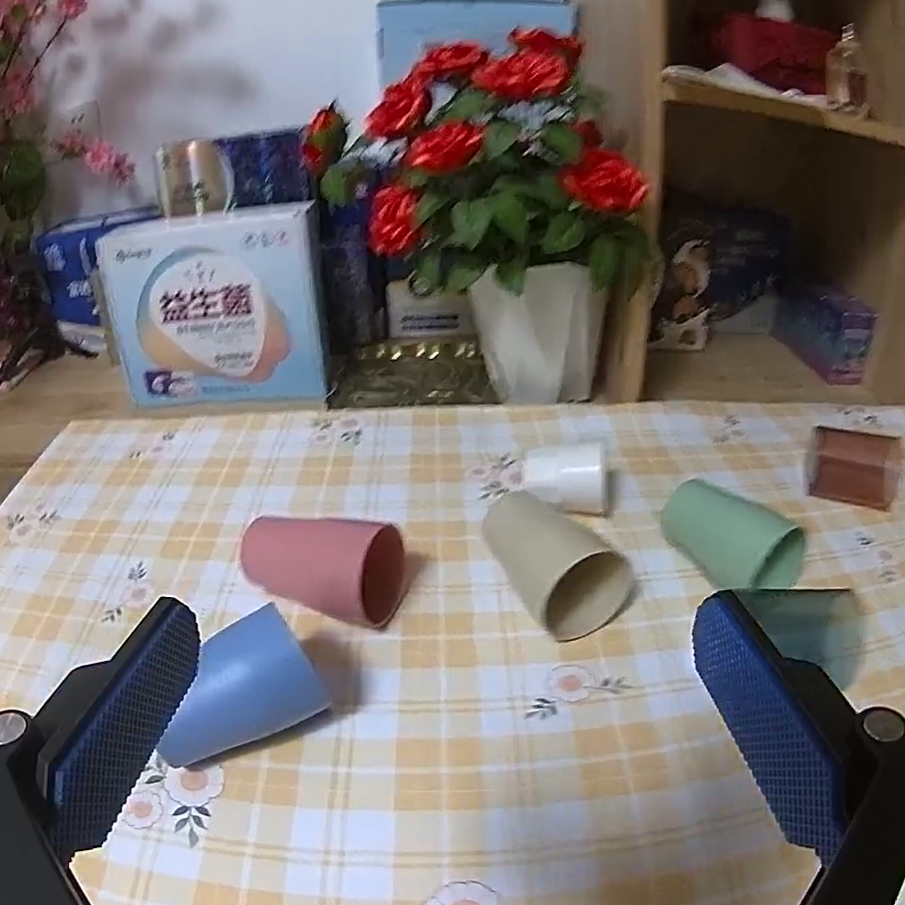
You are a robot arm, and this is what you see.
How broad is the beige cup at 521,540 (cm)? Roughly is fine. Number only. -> 6
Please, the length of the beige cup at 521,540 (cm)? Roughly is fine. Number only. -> 12
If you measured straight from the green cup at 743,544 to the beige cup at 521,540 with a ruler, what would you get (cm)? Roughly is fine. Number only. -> 16
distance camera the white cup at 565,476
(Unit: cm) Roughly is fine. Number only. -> 48
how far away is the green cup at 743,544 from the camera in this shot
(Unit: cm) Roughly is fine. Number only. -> 38
